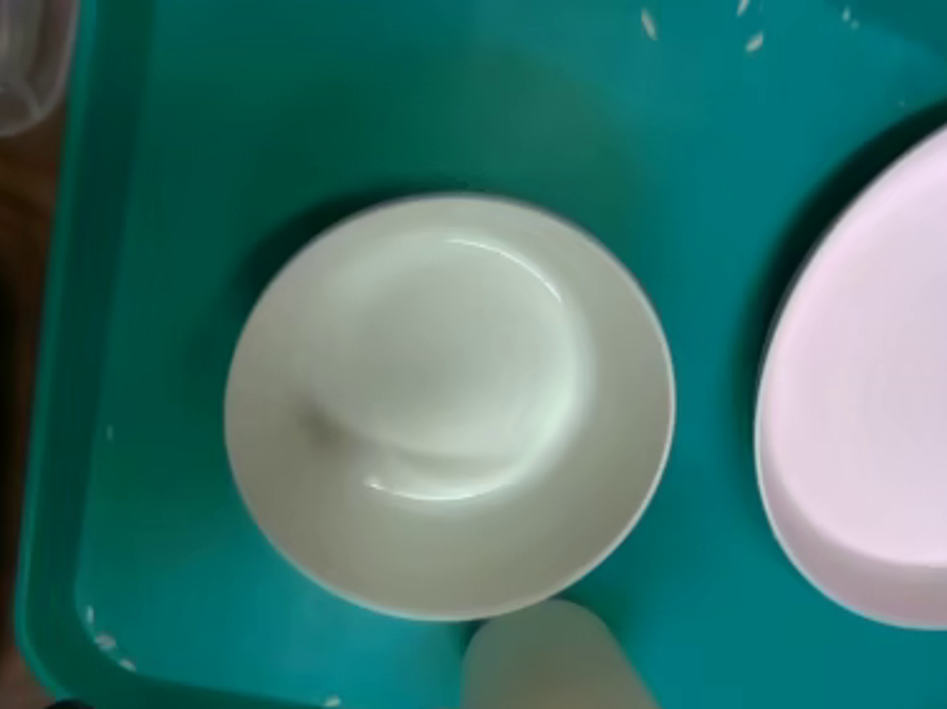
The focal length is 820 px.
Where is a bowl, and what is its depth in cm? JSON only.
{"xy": [448, 402], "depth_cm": 26.2}
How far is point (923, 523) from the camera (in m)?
0.31
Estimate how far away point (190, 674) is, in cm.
29.5
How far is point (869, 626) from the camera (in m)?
0.33
